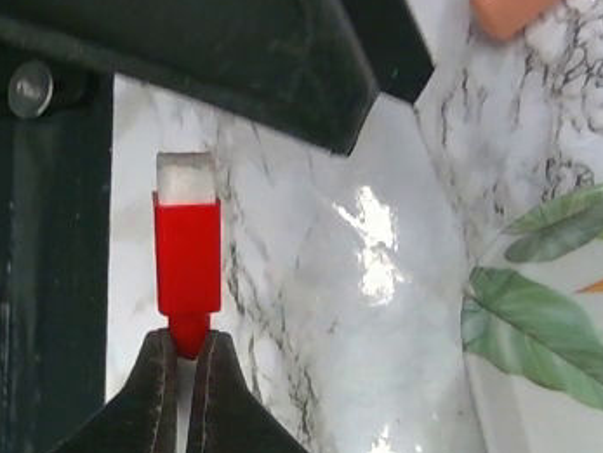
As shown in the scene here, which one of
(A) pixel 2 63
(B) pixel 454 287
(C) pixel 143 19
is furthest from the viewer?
(A) pixel 2 63

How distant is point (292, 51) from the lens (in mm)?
105

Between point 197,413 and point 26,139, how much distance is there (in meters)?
0.287

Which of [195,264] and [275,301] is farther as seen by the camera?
[275,301]

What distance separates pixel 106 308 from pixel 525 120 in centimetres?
19.6

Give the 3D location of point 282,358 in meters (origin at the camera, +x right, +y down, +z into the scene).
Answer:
(-0.008, 0.054, 0.279)

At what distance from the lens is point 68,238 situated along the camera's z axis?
32.7cm

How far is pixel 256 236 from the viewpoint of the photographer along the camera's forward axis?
29.0 cm

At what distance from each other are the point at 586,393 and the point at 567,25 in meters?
0.128

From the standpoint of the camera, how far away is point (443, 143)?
26.6cm

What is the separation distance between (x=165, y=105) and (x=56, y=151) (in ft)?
0.219

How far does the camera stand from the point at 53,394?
0.319 metres

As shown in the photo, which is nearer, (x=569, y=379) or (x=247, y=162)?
(x=569, y=379)

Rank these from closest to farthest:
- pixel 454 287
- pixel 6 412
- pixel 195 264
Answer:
pixel 195 264 → pixel 454 287 → pixel 6 412

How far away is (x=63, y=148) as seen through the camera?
334 millimetres

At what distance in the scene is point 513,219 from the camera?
0.832 feet

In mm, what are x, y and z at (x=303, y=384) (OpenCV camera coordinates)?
(0, 64, 274)

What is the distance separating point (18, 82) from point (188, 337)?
0.864ft

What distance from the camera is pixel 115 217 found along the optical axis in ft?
1.045

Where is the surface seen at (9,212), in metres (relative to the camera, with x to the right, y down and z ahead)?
(-0.152, -0.008, 0.341)

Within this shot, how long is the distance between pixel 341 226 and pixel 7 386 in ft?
0.627

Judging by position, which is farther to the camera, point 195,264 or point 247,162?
point 247,162

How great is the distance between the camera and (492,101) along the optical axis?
261mm
